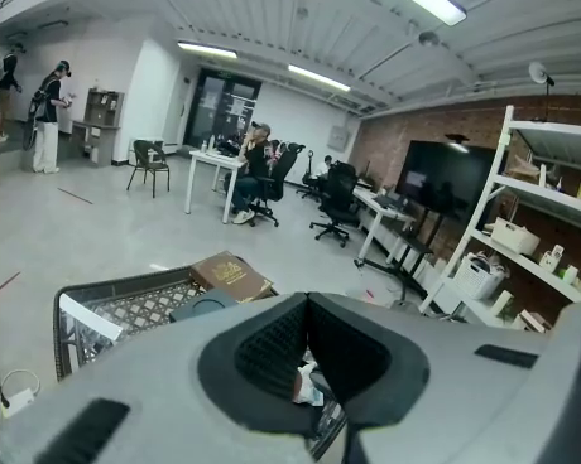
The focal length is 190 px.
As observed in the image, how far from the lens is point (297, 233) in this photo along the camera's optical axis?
2687 millimetres

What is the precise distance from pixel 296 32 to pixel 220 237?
3262 mm

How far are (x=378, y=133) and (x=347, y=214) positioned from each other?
8.756 ft

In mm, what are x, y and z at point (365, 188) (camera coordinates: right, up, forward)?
(1477, 834, 3493)

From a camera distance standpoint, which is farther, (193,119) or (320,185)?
(193,119)

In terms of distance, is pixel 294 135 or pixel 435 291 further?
pixel 294 135

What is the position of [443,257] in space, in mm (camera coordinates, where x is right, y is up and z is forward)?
(1752, -360, 1838)

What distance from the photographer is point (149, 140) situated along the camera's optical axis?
132.68 inches

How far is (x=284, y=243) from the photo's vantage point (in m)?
2.34

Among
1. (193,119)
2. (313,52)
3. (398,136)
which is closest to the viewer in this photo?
(313,52)

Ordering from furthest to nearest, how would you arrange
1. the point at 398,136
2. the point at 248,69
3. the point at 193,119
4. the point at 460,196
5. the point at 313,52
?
1. the point at 193,119
2. the point at 248,69
3. the point at 398,136
4. the point at 313,52
5. the point at 460,196

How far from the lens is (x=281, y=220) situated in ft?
9.74

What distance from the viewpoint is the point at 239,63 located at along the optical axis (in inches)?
143.91

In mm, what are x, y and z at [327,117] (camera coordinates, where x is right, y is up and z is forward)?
(999, 3106, 4533)

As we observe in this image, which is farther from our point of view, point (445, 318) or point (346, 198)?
point (346, 198)

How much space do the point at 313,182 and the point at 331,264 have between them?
2568 millimetres

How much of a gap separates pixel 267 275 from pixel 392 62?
3470mm

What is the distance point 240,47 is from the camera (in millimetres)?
2638

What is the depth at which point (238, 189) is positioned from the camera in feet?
7.72

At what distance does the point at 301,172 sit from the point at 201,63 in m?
4.08

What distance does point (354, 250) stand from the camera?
2.70m

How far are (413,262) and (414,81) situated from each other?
9.863 feet

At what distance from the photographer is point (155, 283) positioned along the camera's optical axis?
1.739 feet
